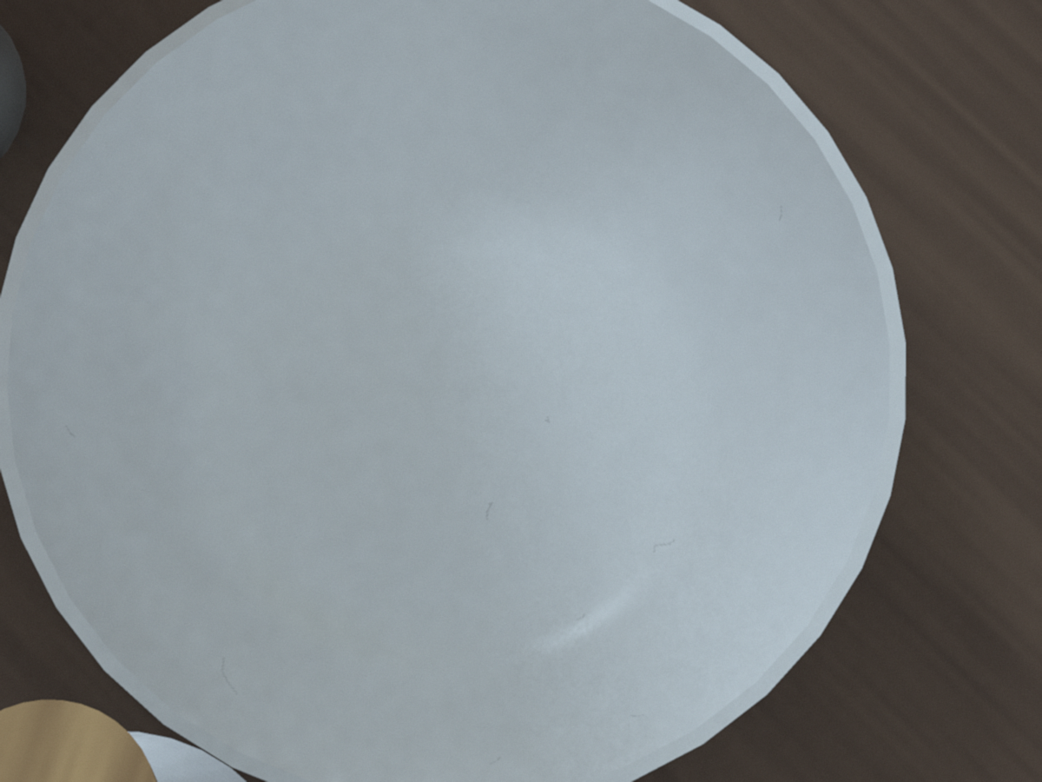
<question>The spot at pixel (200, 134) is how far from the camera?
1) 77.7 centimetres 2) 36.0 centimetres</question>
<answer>1</answer>
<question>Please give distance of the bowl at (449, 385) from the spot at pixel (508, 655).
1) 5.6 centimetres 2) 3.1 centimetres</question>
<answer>1</answer>
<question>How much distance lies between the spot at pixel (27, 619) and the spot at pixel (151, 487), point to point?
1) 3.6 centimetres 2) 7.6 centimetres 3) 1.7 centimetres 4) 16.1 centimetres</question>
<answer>1</answer>
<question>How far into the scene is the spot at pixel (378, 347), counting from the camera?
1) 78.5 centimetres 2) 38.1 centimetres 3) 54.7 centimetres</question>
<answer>1</answer>
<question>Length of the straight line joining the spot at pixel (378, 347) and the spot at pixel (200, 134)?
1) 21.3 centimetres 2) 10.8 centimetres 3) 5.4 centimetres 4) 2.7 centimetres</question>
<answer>3</answer>
